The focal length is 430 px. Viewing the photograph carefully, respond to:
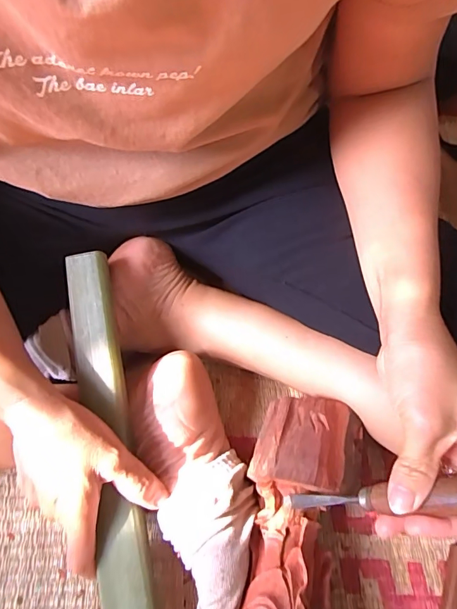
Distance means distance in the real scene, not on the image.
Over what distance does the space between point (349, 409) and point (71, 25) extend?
290 millimetres

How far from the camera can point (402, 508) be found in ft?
0.762

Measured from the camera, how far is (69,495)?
28.9cm

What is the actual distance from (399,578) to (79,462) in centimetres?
27.7

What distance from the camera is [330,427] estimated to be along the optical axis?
31.4cm

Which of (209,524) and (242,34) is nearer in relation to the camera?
(242,34)

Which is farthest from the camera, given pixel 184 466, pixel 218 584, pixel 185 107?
pixel 184 466

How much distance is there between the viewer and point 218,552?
0.289m

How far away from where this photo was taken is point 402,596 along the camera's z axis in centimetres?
33.3

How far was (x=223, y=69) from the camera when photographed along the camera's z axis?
221 mm

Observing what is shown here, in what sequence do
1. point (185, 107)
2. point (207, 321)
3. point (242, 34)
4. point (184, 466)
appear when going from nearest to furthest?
point (242, 34), point (185, 107), point (184, 466), point (207, 321)

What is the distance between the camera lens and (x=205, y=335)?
384 mm

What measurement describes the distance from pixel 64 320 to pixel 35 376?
8.6 cm

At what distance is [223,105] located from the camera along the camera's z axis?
25.2 centimetres

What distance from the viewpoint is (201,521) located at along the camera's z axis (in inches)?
11.92

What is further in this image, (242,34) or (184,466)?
(184,466)

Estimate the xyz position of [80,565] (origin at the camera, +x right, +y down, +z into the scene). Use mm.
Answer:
(-105, 186, 297)

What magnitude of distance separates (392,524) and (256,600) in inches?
4.27

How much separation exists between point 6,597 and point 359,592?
0.934 ft

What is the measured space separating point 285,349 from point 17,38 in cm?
26.4

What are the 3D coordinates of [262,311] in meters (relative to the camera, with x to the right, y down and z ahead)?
(0.031, 0.007, 0.374)

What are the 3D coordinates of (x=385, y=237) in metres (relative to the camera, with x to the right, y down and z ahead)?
(0.109, -0.046, 0.295)

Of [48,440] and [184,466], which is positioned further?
[184,466]
